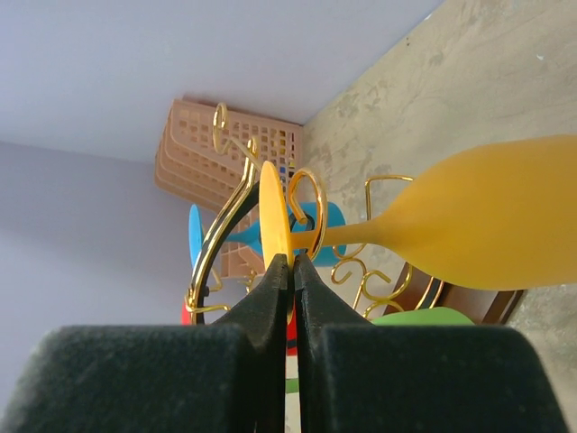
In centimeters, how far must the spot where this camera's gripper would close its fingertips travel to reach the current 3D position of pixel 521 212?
10.2

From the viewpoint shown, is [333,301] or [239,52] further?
[239,52]

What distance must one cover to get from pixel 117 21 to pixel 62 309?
67.7 centimetres

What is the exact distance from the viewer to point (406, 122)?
19.20 inches

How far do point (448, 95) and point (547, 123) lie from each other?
130 mm

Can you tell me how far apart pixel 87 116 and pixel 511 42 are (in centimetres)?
75.8

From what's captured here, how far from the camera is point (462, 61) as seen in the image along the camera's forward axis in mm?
410

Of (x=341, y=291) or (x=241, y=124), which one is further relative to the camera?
(x=241, y=124)

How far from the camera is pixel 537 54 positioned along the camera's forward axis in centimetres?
33.4

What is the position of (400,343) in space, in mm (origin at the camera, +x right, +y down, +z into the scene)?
(10, 12, 33)

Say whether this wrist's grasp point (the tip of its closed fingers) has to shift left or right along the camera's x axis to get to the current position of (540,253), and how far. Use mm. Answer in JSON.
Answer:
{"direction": "right", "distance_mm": 111}

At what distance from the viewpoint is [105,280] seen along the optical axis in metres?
0.889

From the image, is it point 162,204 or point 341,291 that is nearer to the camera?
point 341,291

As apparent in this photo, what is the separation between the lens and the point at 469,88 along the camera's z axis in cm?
40.0

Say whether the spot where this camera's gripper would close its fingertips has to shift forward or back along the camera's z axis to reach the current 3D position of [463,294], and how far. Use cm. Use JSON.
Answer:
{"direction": "forward", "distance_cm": 22.1}

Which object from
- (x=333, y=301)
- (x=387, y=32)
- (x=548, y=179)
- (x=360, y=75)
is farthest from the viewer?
(x=360, y=75)

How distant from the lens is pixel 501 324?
1.123ft

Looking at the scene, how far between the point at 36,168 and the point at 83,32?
0.508m

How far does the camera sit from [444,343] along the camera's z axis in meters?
0.033

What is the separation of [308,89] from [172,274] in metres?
0.617

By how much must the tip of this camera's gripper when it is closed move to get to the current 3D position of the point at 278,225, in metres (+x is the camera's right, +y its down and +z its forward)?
(-0.006, -0.014, 0.009)

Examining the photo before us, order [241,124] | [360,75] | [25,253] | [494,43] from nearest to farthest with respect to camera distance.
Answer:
[494,43]
[360,75]
[241,124]
[25,253]

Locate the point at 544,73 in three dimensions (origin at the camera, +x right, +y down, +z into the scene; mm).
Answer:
(234, -138, 327)

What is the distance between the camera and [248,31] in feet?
1.653

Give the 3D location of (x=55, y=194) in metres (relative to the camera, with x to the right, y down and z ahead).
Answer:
(-0.594, -0.067, 0.869)

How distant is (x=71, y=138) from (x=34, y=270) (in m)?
0.322

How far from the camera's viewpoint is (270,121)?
0.743m
